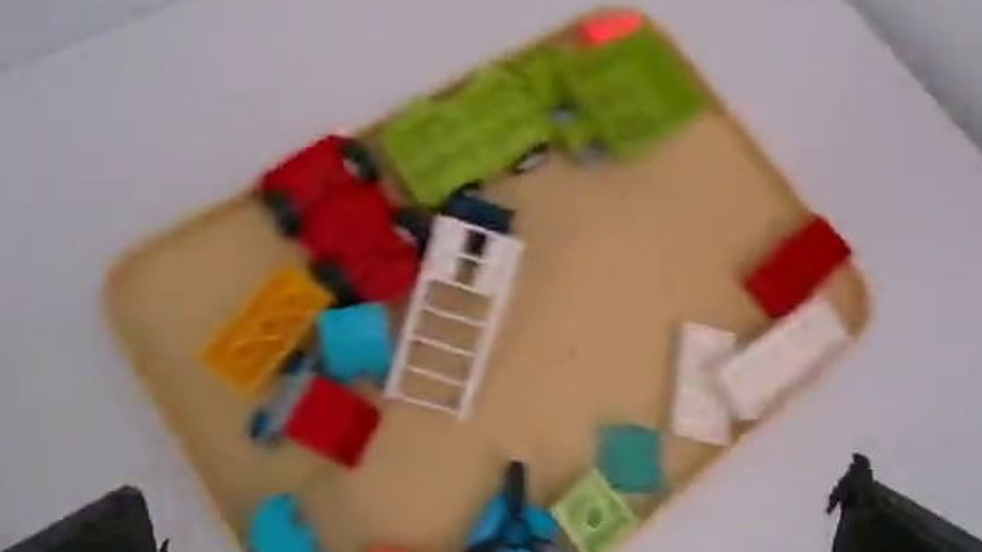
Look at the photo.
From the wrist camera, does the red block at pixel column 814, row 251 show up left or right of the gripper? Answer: Right
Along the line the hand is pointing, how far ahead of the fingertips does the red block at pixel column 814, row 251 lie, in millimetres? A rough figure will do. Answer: 314 millimeters
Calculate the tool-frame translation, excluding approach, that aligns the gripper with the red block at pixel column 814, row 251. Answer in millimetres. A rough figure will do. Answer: Right: 194 millimeters, then down: 104 millimeters
